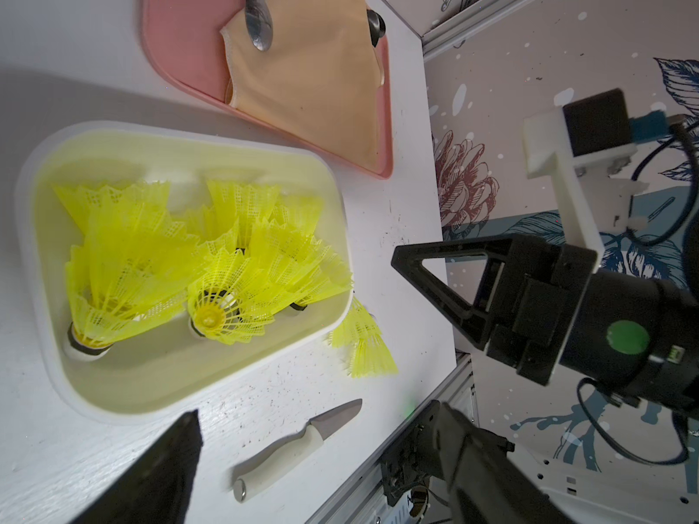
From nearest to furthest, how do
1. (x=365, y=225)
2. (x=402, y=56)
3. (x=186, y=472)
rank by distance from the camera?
(x=186, y=472), (x=365, y=225), (x=402, y=56)

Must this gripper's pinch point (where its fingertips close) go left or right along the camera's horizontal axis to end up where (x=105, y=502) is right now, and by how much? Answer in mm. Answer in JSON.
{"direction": "left", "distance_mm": 42}

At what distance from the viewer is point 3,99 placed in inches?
6.21

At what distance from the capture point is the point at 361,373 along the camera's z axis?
1.259 ft

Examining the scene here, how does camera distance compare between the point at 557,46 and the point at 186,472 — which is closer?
the point at 186,472

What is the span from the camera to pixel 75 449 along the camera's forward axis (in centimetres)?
17.7

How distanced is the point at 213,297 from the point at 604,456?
81.0 centimetres

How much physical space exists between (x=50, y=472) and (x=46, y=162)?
176 mm

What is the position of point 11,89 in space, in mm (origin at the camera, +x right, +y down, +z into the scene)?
(-210, -101, 160)

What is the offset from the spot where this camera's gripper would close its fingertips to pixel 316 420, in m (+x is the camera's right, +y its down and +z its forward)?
(-0.031, 0.124, 0.248)

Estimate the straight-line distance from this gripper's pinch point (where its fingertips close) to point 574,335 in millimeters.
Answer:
140

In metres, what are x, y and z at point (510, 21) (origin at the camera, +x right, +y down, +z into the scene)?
(0.334, -0.477, 0.644)

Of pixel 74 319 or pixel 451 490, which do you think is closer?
pixel 451 490

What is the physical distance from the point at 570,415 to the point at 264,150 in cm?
78.5

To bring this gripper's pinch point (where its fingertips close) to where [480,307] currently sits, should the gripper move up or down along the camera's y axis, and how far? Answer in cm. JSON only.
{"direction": "up", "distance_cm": 2.4}

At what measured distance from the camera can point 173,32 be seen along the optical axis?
0.776ft

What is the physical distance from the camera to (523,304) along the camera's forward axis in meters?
0.159

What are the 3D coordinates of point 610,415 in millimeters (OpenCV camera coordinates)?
(499, 278, 622)

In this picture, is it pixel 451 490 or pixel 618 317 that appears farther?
pixel 618 317

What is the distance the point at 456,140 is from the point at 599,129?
63.4 cm

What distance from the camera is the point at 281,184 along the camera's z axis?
274 mm

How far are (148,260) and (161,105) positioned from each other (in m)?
0.144

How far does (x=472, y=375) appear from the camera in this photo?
0.765 metres

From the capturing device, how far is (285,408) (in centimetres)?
31.3

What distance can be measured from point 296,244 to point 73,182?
159 millimetres

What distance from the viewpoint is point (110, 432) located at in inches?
7.54

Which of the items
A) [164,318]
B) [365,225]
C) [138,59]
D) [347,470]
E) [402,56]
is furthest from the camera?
[402,56]
